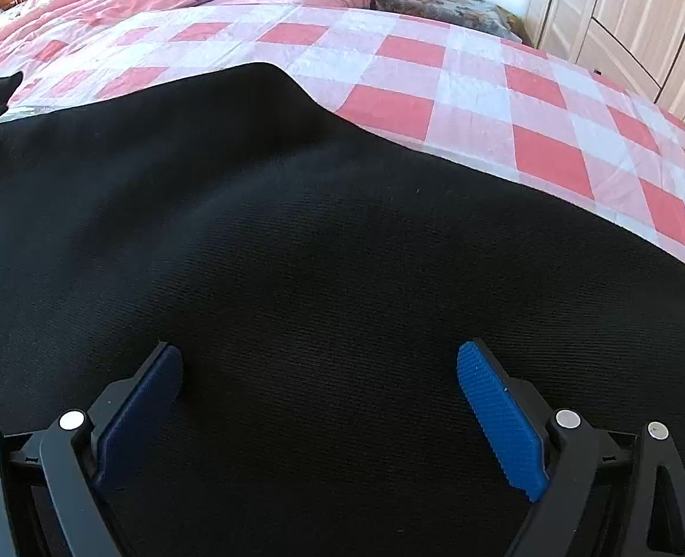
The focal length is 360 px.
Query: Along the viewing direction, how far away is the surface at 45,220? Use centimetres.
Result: about 13.9 cm
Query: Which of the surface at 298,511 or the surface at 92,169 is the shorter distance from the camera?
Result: the surface at 298,511
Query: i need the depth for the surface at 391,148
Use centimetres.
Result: about 16.1 cm
